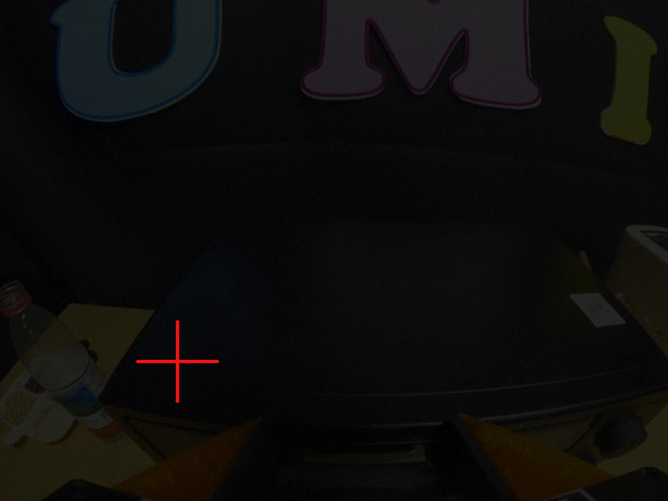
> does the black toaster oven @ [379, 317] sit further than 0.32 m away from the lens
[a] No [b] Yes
a
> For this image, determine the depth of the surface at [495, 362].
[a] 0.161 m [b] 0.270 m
a
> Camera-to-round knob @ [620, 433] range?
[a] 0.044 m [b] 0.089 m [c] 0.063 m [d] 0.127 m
d
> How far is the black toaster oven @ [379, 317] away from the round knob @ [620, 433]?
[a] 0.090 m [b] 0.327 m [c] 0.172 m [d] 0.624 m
c
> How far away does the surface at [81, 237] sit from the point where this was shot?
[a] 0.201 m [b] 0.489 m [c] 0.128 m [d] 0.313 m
b
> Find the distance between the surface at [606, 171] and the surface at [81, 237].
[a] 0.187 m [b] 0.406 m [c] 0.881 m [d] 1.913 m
c
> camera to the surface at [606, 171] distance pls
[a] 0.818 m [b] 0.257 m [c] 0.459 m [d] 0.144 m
c
